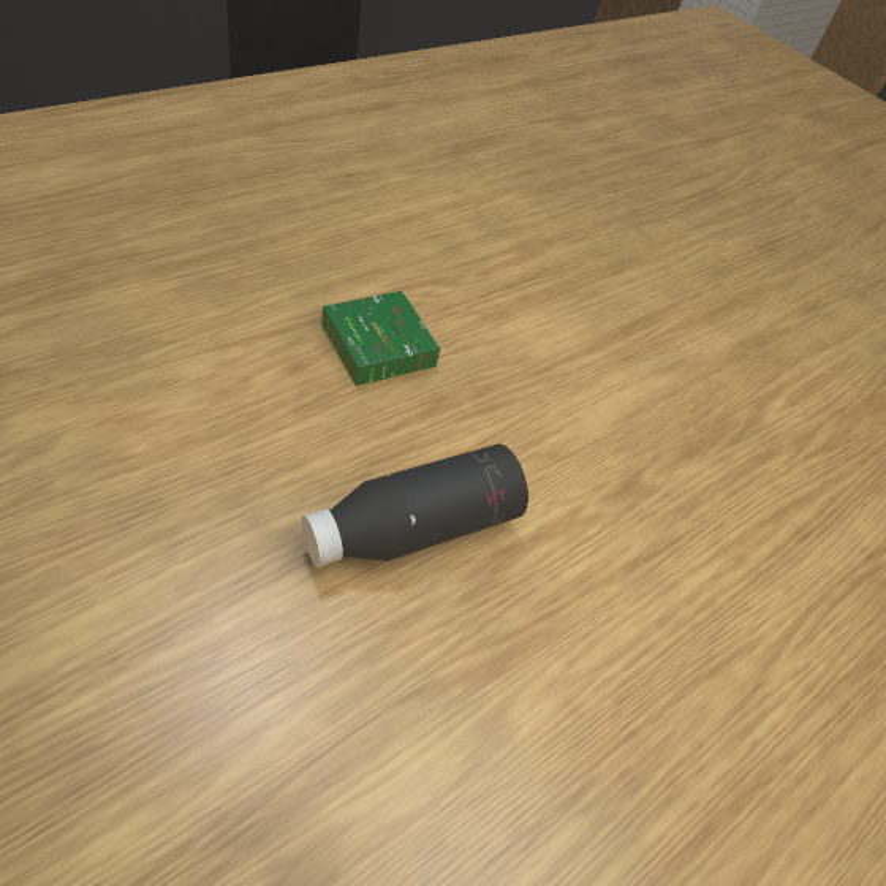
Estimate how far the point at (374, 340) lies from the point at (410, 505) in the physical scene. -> 160mm
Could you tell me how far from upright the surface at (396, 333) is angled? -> 90°
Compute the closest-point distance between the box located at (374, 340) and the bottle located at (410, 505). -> 98mm
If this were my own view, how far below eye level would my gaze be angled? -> 50°
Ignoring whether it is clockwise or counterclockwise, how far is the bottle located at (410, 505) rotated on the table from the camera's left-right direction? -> 26°
